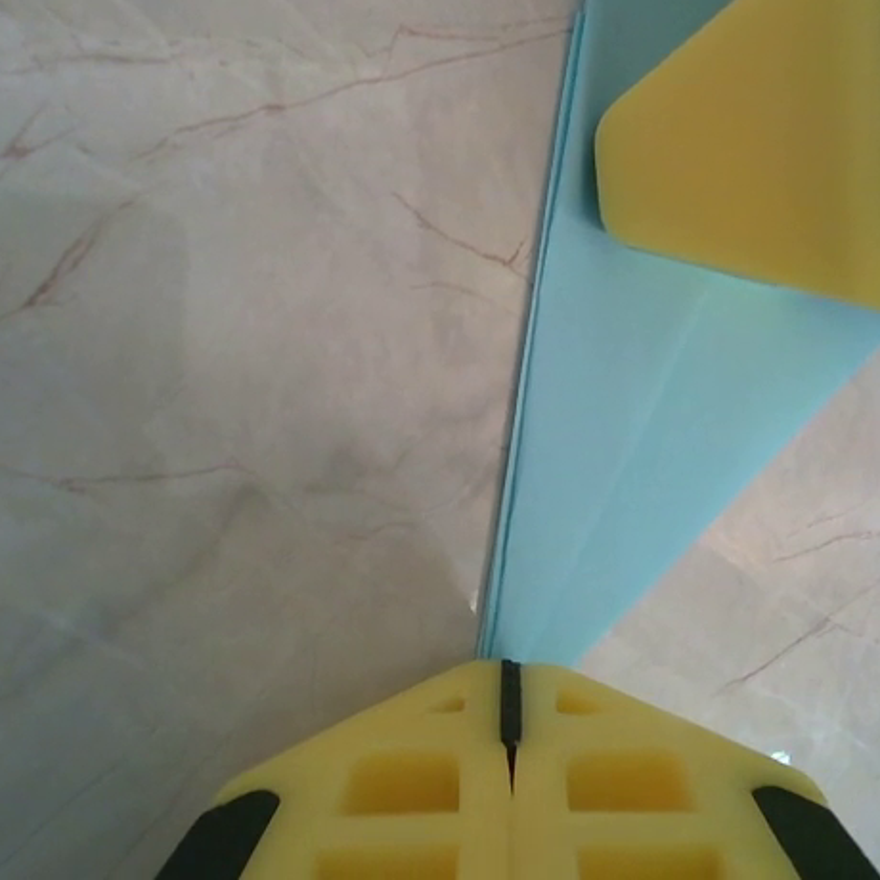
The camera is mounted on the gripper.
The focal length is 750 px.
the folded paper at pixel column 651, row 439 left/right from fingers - Right: 0.8 in
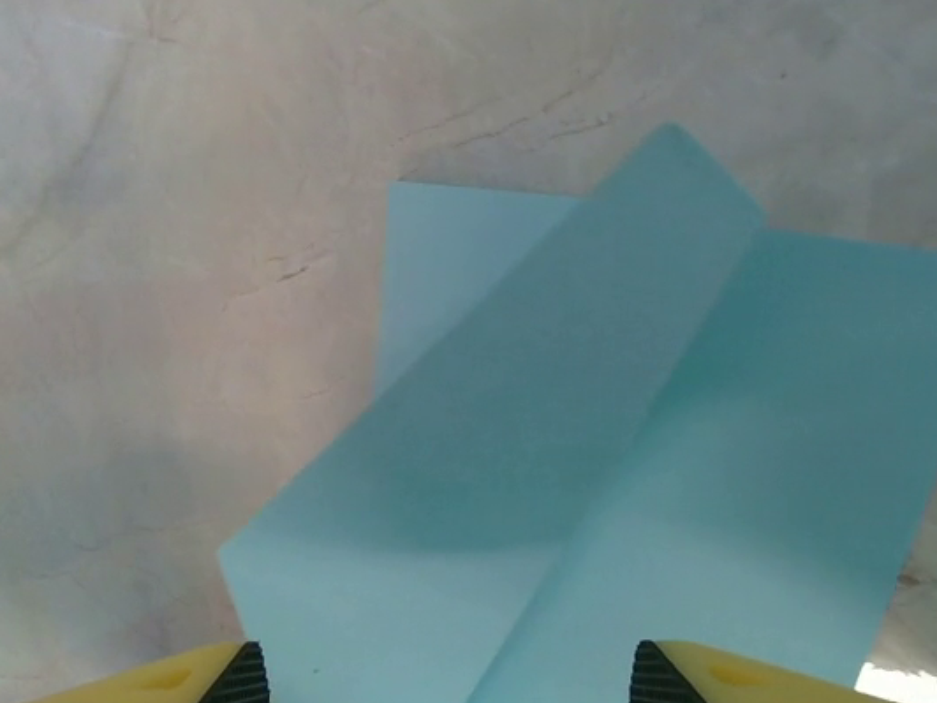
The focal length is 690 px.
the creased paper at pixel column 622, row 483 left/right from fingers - Right: 1.2 in
